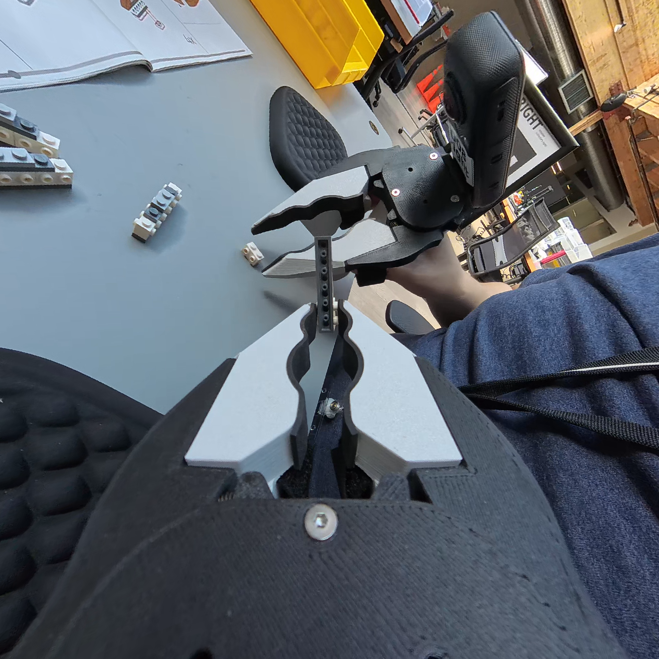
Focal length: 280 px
the point at (38, 311) z distance from camera: 132 millimetres
depth offset the yellow bin at (321, 35) relative to the point at (513, 414): 219 millimetres
the long dark grey plate at (323, 274) range from camera: 134 millimetres
distance camera to the point at (12, 402): 104 millimetres
estimated depth of the point at (83, 495): 108 millimetres
the point at (457, 80) z-depth: 140 millimetres
the point at (146, 226) distance to camera: 169 millimetres
